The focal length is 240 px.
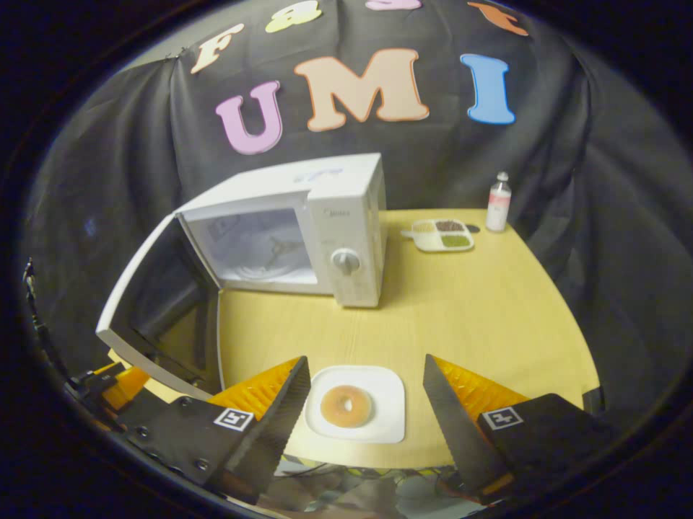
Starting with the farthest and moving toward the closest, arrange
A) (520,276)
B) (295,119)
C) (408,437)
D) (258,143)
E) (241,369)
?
(258,143)
(295,119)
(520,276)
(241,369)
(408,437)

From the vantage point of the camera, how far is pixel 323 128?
60.9 cm

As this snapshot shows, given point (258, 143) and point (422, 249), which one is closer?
point (422, 249)

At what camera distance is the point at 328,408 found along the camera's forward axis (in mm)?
258

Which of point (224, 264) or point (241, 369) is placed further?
point (224, 264)

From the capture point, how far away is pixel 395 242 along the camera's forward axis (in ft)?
1.991

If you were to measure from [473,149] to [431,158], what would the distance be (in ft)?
0.479

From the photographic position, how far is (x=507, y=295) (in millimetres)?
377

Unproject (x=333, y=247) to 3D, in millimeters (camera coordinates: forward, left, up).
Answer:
(351, 19, 21)

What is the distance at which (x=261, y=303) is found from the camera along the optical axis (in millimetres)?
502

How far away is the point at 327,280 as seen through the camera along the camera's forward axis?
1.487ft

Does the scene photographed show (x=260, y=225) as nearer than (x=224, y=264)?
No

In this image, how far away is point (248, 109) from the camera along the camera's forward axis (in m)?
0.581

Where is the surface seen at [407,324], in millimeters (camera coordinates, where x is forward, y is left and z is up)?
(383, -107, -132)

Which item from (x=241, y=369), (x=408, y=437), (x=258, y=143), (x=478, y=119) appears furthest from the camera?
(x=258, y=143)

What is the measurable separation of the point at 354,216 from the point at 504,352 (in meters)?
0.343

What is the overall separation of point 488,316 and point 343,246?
0.977 ft

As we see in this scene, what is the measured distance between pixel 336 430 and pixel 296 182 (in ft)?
1.483

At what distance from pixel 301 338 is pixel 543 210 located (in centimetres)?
90.7

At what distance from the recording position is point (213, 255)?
507 mm

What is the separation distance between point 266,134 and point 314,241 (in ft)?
1.852

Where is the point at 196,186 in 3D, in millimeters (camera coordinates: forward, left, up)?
(808, 668, 365)

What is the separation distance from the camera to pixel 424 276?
0.479m
